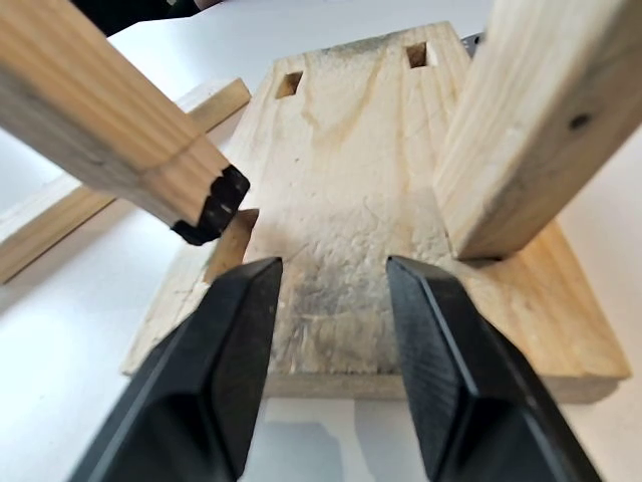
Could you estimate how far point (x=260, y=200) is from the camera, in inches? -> 5.5 in.
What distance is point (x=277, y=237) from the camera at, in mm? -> 124 mm.
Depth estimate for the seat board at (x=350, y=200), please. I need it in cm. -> 12.7 cm.
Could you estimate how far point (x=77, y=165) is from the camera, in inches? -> 3.0 in.
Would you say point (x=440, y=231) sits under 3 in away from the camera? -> Nope.
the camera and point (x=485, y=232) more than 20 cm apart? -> Nope.
